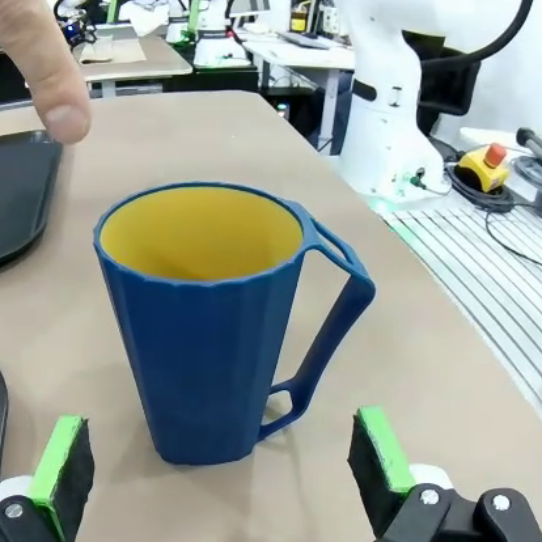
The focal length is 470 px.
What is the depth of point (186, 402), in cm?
18.5
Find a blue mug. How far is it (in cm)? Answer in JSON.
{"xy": [202, 258], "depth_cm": 21.9}
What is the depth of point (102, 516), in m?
0.196
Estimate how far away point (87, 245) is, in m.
0.383
